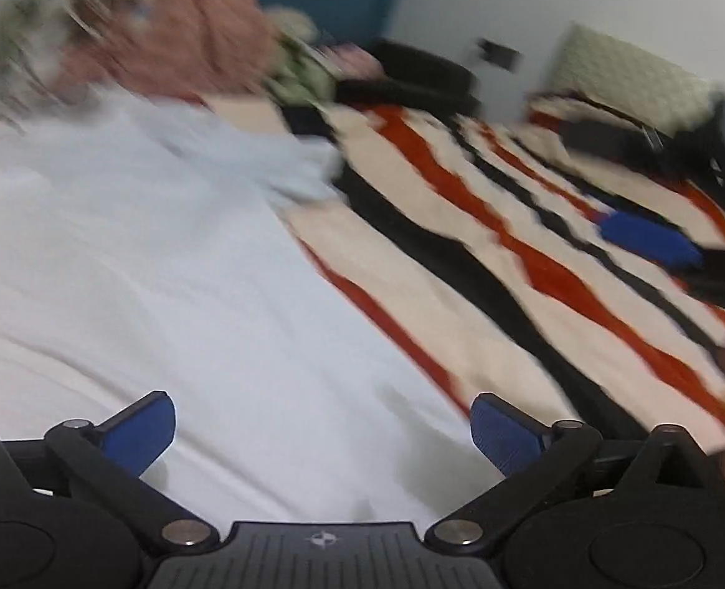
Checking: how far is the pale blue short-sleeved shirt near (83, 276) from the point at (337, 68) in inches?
Around 54 inches
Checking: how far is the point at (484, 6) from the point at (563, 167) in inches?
Around 38 inches
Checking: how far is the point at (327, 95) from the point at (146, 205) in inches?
Around 42 inches
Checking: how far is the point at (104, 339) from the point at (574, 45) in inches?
Around 63 inches
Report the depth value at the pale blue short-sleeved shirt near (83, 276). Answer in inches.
Around 11 inches
